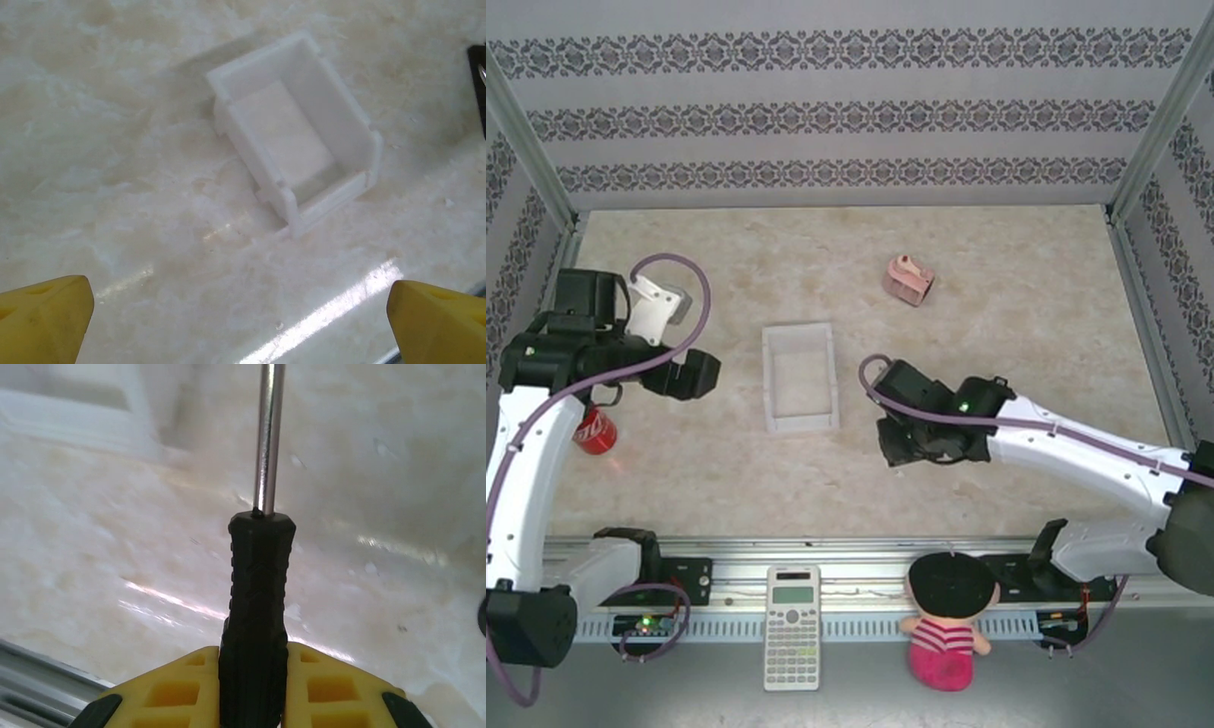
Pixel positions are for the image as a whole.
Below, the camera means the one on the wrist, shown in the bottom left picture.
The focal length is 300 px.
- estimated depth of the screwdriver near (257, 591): 3 inches.
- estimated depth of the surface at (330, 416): 7 inches.
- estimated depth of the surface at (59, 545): 9 inches.
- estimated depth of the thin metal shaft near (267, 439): 3 inches.
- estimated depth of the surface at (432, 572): 7 inches.
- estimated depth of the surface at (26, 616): 9 inches.
